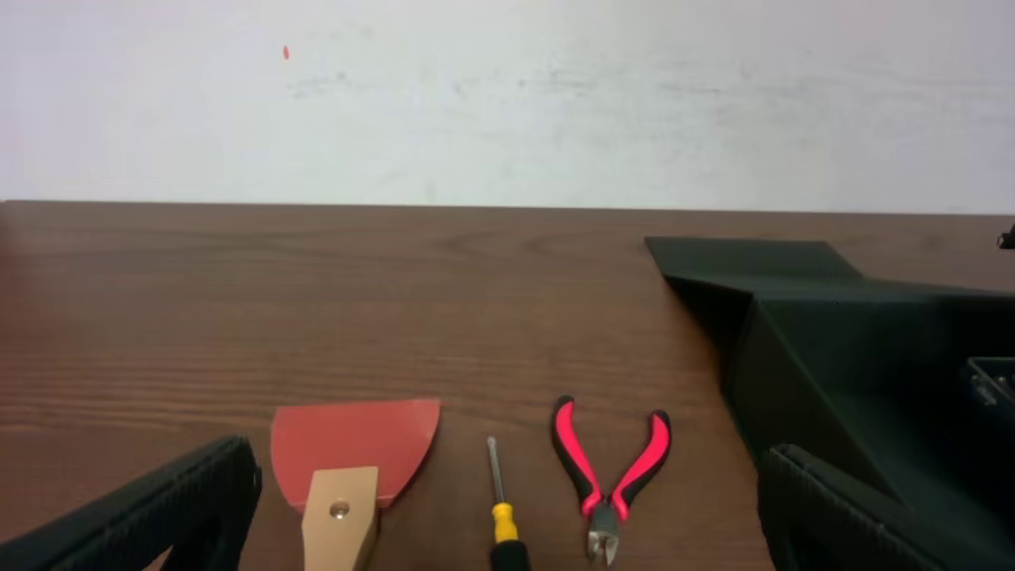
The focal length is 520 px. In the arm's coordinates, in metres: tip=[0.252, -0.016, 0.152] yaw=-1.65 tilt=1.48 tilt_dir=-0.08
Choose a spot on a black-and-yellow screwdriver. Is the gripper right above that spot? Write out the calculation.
Black-and-yellow screwdriver: at (500, 511)
Where the gripper would land: below the picture
Error right in the picture ≈ 0.000 m
Error up in the picture ≈ 0.102 m
Picture right, in the arm's axes = (cos(yaw), sin(yaw)) = (cos(-1.65), sin(-1.65)) = (-0.079, -0.997)
Picture up, in the arm's axes = (-sin(yaw), cos(yaw)) = (0.997, -0.079)
Move = error right × picture right + error up × picture up = 0.000 × (-0.079, -0.997) + 0.102 × (0.997, -0.079) = (0.102, -0.008) m
Goal = tip + move = (0.252, -0.016) + (0.102, -0.008) = (0.354, -0.024) m
Distance to move = √(0.102² + (-0.008)²) = 0.102 m
Lined up (within 0.02 m)? 0.102 ≥ 0.02, so no
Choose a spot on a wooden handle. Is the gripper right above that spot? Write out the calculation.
Wooden handle: at (338, 533)
Where the gripper would land: below the picture
Error right in the picture ≈ -0.077 m
Error up in the picture ≈ 0.083 m
Picture right, in the arm's axes = (cos(yaw), sin(yaw)) = (cos(-1.65), sin(-1.65)) = (-0.079, -0.997)
Picture up, in the arm's axes = (-sin(yaw), cos(yaw)) = (0.997, -0.079)
Move = error right × picture right + error up × picture up = -0.077 × (-0.079, -0.997) + 0.083 × (0.997, -0.079) = (0.089, 0.070) m
Goal = tip + move = (0.252, -0.016) + (0.089, 0.070) = (0.341, 0.054) m
Distance to move = √(0.089² + 0.070²) = 0.113 m
Lined up (within 0.02 m)? 0.113 ≥ 0.02, so no
